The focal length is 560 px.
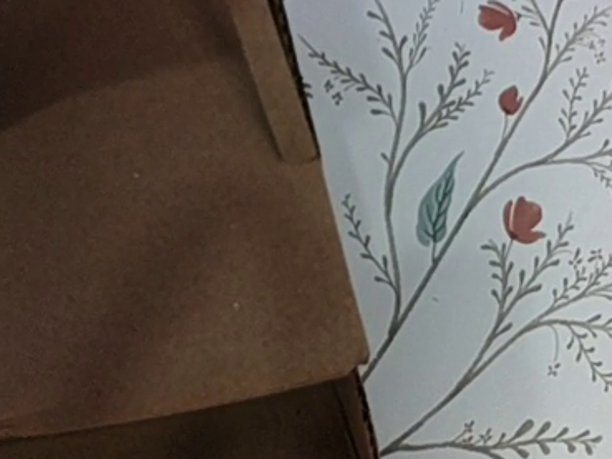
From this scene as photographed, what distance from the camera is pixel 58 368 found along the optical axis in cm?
7.7

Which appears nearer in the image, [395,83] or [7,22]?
[7,22]

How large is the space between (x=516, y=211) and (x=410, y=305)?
36 mm

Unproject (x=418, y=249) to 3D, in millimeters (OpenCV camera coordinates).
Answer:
(26, 5, 131)

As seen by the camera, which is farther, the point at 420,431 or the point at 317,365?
the point at 420,431

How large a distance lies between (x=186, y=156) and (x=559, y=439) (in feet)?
0.360

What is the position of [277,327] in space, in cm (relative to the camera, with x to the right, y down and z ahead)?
(-0.4, 1.4, 8.3)

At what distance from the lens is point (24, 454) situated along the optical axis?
0.111 meters

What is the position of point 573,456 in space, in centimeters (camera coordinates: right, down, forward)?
(6.5, 5.8, 12.3)

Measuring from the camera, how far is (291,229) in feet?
0.282

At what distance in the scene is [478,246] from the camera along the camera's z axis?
0.132 meters

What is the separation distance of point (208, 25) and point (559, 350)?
0.356 ft

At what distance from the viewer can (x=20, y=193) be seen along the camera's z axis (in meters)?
0.080

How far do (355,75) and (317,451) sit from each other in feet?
0.297

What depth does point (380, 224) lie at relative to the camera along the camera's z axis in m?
0.132

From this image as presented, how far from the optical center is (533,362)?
0.127 metres

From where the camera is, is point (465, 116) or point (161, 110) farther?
point (465, 116)

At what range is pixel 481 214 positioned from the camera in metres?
0.133

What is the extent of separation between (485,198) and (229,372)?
0.081 metres

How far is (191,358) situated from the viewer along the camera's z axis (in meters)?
0.080

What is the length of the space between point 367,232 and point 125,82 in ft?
0.222
